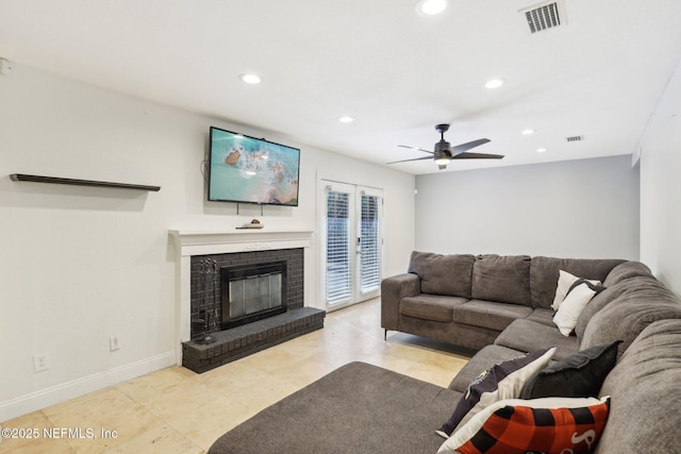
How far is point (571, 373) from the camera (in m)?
1.161
